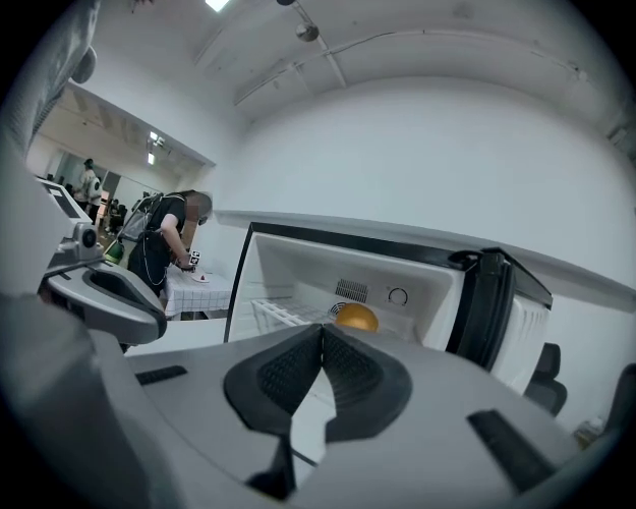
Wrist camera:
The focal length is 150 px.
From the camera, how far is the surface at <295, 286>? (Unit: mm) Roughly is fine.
483 mm
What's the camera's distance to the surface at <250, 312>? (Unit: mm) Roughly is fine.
346 mm
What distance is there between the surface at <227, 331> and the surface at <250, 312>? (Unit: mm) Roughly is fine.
75 mm
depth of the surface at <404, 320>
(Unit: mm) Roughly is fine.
325 mm
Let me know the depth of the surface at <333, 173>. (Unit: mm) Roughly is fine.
941 mm
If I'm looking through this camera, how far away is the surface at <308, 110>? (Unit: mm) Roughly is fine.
1321 mm
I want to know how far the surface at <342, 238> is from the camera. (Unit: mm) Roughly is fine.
228 mm
